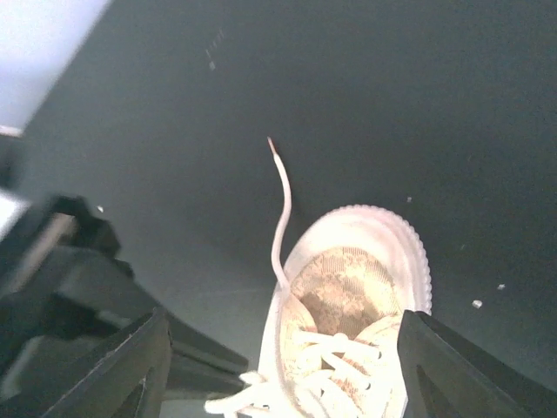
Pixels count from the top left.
**Compute the norm of the vector from the shoe at (348, 287) to the spot at pixel (345, 213). A rough figure will do.**
Around 2 inches, point to point.

**Camera-to-shoe at (348, 287) range? A rough figure will do.**
The shoe at (348, 287) sits about 8 inches away.

**What's the straight distance from the spot at pixel (144, 72) over to the spot at pixel (313, 70)? A rough figure will do.**
Estimated: 9 inches.

**Tell me how far into the scene the spot at pixel (313, 70) sits, measured from the camera. A rough figure will do.**
Roughly 12 inches.

